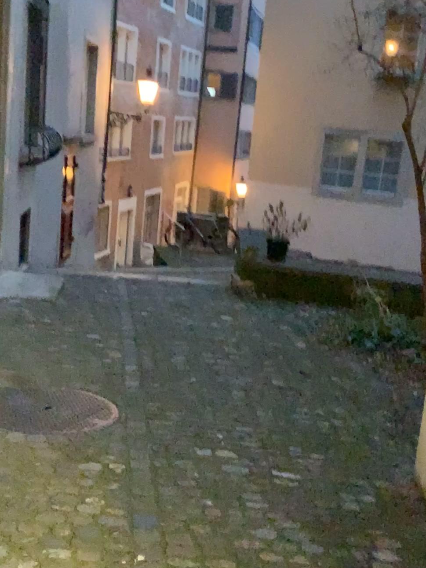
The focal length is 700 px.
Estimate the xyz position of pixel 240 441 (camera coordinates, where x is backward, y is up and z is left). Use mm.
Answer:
(-3424, -761, -133)

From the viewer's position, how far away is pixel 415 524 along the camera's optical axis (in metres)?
2.82

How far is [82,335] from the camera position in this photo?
473 cm

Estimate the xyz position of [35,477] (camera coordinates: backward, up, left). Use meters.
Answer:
(-2.77, -0.76, 0.69)

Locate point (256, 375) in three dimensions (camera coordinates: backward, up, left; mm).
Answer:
(-4613, -598, -288)

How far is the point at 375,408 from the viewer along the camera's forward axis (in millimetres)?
4151

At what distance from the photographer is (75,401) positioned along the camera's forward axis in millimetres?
3625

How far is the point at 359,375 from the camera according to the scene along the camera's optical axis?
494cm

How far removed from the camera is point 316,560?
2.44 m

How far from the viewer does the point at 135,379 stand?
13.9ft

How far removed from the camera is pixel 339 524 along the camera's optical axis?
9.00 feet

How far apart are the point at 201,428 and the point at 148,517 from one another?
37.8 inches

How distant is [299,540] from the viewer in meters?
2.56
